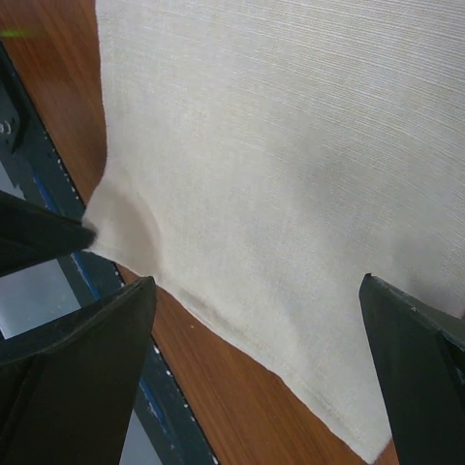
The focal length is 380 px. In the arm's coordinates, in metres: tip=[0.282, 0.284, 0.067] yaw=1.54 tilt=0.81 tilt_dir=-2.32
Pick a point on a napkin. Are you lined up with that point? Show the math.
Napkin: at (330, 165)
Spot straight below the gripper: (324, 243)
Error right in the picture ≈ 0.001 m
Error up in the picture ≈ 0.038 m
Picture right, in the arm's axes = (cos(yaw), sin(yaw)) = (cos(1.54), sin(1.54)) = (0.031, 1.000)
Picture up, in the arm's axes = (-sin(yaw), cos(yaw)) = (-1.000, 0.031)
Move = error right × picture right + error up × picture up = 0.001 × (0.031, 1.000) + 0.038 × (-1.000, 0.031) = (-0.038, 0.002) m
Goal = tip + move = (0.282, 0.284) + (-0.038, 0.002) = (0.244, 0.286) m
Distance to move = √((-0.038)² + 0.002²) = 0.038 m
Lined up (within 0.02 m)? 0.038 ≥ 0.02, so no
